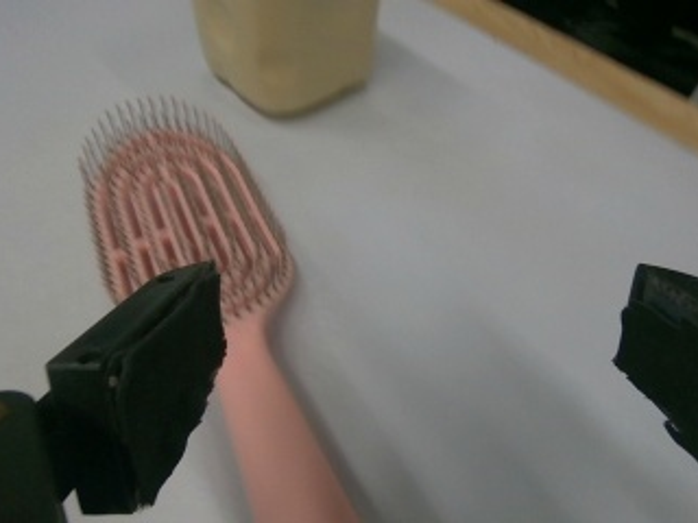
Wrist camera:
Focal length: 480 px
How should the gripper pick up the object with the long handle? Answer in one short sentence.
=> Close the jaws across the sides of the smooth handle, keeping clear of the bristles.
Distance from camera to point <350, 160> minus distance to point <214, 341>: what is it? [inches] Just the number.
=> 6.7
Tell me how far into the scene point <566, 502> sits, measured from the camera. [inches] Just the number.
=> 6.2
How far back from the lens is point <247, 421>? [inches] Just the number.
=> 5.8
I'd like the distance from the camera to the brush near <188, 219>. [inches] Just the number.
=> 8.3
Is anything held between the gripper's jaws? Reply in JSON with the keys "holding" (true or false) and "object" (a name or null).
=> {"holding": false, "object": null}
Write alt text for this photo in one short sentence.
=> A pink hairbrush lies on a pale surface near a beige object, with dark gripper jaws open in the foreground.
